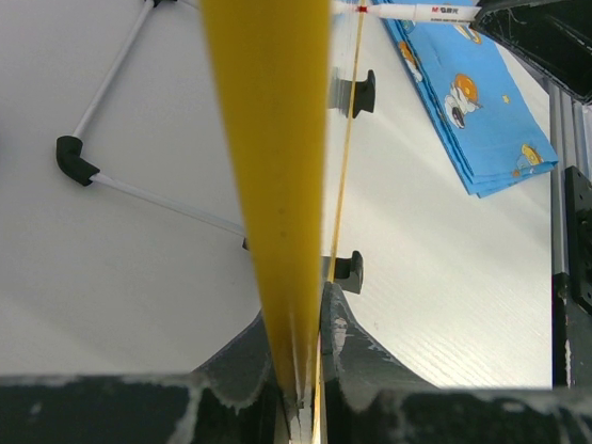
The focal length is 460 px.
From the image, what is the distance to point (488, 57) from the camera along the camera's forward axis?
0.522m

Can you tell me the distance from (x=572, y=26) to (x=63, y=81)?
276mm

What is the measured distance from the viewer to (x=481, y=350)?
1.109ft

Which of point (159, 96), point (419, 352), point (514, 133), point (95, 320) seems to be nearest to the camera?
point (95, 320)

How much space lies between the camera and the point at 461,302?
0.348m

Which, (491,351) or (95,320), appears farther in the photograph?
(491,351)

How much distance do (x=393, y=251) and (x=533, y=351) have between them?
16.2cm

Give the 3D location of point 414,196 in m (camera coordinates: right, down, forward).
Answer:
(0.095, -0.020, 0.367)

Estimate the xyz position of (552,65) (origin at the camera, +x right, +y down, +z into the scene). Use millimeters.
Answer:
(151, -92, 268)

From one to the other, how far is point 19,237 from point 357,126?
24.7 centimetres

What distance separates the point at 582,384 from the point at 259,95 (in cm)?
45.9

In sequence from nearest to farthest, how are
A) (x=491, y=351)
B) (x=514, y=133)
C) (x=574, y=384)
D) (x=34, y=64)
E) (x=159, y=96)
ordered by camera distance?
(x=34, y=64) < (x=159, y=96) < (x=491, y=351) < (x=574, y=384) < (x=514, y=133)

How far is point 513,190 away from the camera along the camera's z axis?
46.6 centimetres

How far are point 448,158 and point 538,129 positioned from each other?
0.175m

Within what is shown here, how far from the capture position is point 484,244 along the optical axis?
0.396 metres

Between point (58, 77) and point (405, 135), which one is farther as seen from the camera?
point (405, 135)

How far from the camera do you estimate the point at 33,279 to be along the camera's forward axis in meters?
0.197

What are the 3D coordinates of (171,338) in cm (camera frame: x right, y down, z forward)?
(-5.9, 5.6, 21.9)

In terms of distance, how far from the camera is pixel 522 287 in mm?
403

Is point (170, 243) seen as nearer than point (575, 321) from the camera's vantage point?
Yes

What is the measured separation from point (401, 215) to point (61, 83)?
0.238 metres

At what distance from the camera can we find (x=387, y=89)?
407 mm

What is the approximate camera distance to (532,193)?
1.600 ft
